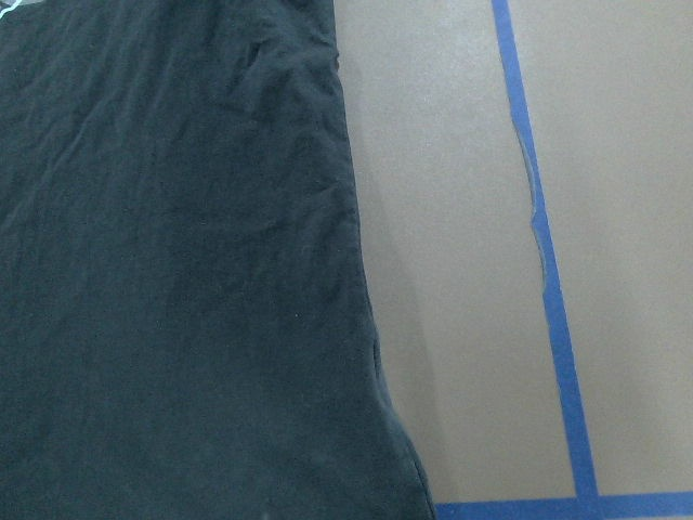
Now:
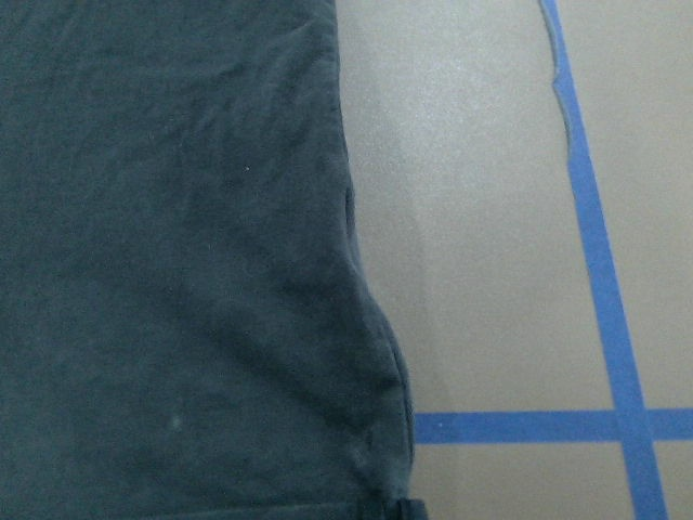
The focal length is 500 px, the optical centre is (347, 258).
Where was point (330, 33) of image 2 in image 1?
[350, 194]
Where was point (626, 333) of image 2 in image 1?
[586, 437]
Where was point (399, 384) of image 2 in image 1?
[421, 489]
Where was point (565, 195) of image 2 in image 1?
[541, 323]
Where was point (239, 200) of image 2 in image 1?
[293, 345]
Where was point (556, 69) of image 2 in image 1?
[533, 209]
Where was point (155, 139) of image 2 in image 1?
[223, 290]
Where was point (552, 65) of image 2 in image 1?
[530, 204]
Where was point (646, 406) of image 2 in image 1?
[600, 494]
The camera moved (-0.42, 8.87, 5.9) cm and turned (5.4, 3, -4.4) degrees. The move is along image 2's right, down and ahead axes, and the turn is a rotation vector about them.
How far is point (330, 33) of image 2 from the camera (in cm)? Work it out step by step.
Same point in image 1: (350, 194)
Lens distortion: small
Without the rotation = (350, 194) rotated by (-5.4, -3, 4.4) degrees = (327, 241)
Parallax in y = 241 - 33 = 208 px
Pixels from centre = 241 - 258 = -17 px
Depth = (focal length * move down - pixels from centre * move ahead) / parallax = (500 * 8.87 - (-17) * 5.9) / 208 = (4435 - (-100.3)) / 208 = 4535.3 / 208 = 21.8 cm
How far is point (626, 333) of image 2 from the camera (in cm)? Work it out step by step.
Same point in image 1: (586, 437)
Lens distortion: small
Without the rotation = (586, 437) rotated by (-5.4, -3, 4.4) degrees = (547, 505)
Parallax in y = 505 - 333 = 172 px
Pixels from centre = 505 - 258 = 247 px
Depth = (focal length * move down - pixels from centre * move ahead) / parallax = (500 * 8.87 - 247 * 5.9) / 172 = (4435 - 1457.3) / 172 = 2977.7 / 172 = 17.3 cm
